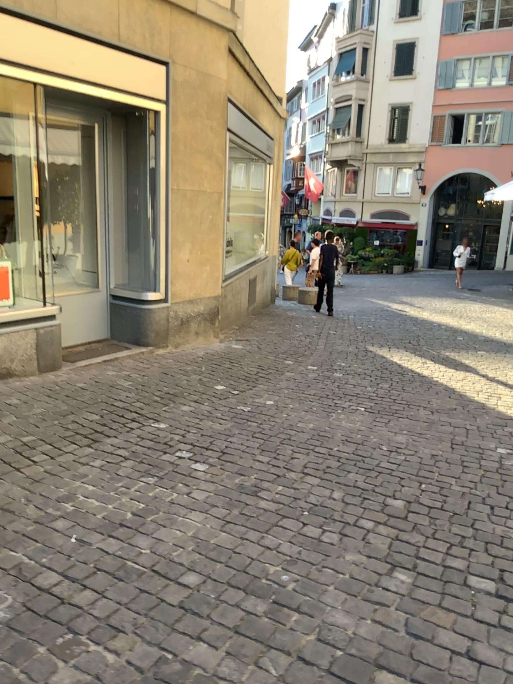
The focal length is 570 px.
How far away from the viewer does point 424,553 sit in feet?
8.03

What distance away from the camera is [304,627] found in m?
1.94

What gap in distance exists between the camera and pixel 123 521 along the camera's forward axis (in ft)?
8.32

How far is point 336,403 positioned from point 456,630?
2.65 metres

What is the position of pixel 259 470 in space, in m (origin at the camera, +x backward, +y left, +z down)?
(-3.20, -0.02, 0.77)

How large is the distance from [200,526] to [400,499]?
1089 mm

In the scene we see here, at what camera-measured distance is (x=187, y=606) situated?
2.00 metres

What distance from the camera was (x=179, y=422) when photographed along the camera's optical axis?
387 cm

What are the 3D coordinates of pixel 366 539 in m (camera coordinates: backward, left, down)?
(-2.53, -0.49, 0.91)

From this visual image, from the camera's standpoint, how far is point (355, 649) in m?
1.86

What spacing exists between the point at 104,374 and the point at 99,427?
126cm

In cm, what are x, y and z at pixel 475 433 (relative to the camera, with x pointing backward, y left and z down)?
(-409, -159, 71)

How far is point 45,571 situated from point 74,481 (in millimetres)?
786

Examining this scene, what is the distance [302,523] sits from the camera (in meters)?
2.64

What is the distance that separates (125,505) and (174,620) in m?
0.85

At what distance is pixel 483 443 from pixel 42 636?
10.1 feet

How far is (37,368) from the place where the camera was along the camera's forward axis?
4.80 meters

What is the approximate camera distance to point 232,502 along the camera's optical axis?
2.79 meters
